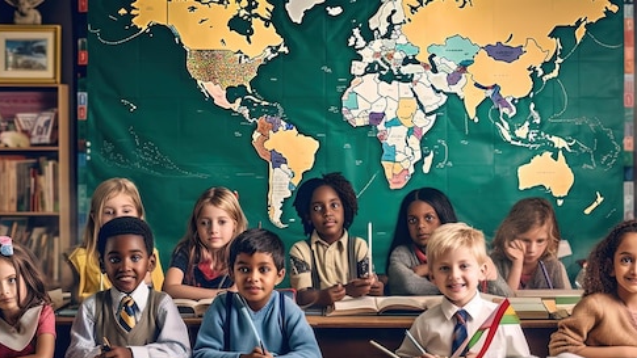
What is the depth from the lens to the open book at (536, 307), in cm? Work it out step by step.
Opposite edges: (510, 298), (581, 298)
Actual span parallel to the image plane ≈ 27.2 cm
Span in pixels = 581 − 510 = 71 px
Focal length ≈ 1090 px
Distance from the camera = focal length × actual span ÷ span in pixels = 1090 × 27.2 ÷ 71 = 417.6 cm
